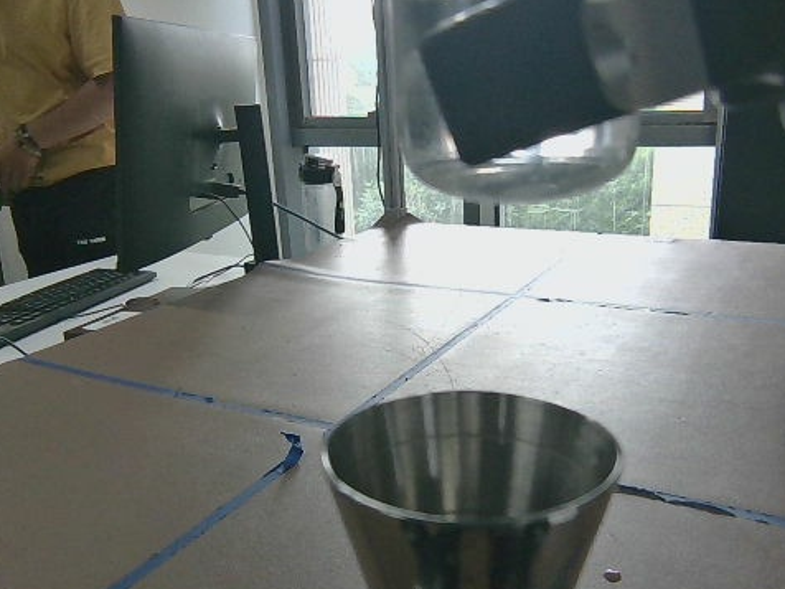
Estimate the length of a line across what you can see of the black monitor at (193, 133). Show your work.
True size ≈ 30.8 cm
Endpoints: (192, 28), (196, 241)
Size in pixels = sqrt((196 - 192)^2 + (241 - 28)^2) = 213 px
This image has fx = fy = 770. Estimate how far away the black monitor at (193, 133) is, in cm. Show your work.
Depth = focal length * true size / size in pixels = 770 * 30.8 / 213 = 111.3 cm
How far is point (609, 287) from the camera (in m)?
0.98
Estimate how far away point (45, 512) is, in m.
0.51
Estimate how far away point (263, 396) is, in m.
0.68
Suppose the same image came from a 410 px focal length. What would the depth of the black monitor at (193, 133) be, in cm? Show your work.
Depth = focal length * true size / size in pixels = 410 * 30.8 / 213 = 59.3 cm
